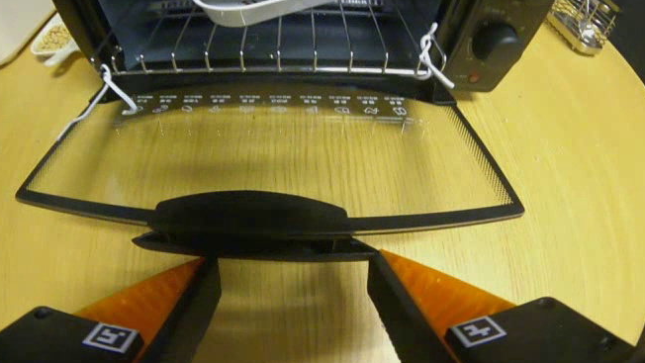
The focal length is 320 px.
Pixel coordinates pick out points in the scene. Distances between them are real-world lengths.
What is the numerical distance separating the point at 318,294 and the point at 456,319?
111 mm

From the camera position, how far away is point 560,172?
239mm

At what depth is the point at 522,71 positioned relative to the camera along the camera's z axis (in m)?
0.298

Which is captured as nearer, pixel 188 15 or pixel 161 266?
pixel 161 266

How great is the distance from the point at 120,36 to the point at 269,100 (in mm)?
133

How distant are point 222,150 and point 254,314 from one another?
5.15 inches

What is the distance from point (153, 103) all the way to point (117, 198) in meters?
0.097

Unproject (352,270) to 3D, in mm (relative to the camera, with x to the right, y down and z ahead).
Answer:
(19, 65, 198)

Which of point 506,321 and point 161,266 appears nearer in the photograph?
point 506,321

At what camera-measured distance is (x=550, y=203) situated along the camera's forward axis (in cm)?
22.5

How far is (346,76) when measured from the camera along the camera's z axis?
0.231m

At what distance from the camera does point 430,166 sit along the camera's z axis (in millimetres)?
235

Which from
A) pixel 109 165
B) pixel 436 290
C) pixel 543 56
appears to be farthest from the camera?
pixel 543 56

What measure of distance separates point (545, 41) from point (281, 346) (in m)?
0.498

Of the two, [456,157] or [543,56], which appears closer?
[456,157]

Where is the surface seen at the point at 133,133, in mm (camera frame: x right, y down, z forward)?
(-150, -39, 223)

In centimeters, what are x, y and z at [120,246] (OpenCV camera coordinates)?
(-13.5, 5.8, 18.8)

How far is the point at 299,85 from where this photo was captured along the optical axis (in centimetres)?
23.8

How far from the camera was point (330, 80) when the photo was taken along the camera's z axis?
235 mm

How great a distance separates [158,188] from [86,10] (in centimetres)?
15.2

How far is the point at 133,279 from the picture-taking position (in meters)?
0.180

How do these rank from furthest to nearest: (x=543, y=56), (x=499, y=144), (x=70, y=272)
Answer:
1. (x=543, y=56)
2. (x=499, y=144)
3. (x=70, y=272)

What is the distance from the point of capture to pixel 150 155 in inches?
8.52
